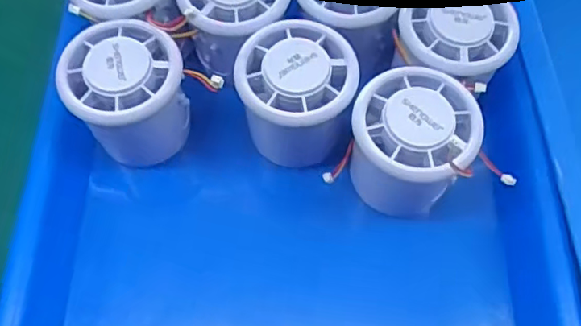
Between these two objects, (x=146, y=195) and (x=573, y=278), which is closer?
(x=573, y=278)

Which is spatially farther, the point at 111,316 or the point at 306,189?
the point at 306,189

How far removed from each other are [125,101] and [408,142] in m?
0.128

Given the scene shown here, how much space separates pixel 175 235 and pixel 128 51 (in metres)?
0.096

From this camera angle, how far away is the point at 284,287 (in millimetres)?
290

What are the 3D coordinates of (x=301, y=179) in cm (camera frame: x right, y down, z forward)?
(0.6, 0.9, 30.7)

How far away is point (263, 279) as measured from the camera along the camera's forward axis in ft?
0.956

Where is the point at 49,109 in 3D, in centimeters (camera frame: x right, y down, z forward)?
(-12.0, -2.7, 29.0)

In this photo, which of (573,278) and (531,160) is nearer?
(573,278)

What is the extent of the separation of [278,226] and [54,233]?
109 mm

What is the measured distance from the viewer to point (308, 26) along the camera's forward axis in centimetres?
27.6

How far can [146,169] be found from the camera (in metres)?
0.309

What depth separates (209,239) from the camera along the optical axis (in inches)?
11.91

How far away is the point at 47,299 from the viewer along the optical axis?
266 millimetres

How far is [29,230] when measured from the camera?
10.53 inches

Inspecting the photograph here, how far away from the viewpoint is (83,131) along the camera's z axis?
11.61 inches

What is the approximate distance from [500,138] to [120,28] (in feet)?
0.641

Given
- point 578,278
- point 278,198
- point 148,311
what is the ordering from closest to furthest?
point 578,278 → point 148,311 → point 278,198

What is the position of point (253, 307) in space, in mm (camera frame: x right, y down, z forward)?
(-18, 71, 285)

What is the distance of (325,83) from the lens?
26.3cm

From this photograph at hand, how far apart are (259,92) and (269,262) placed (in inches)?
3.43

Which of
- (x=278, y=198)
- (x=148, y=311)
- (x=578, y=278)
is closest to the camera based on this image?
(x=578, y=278)
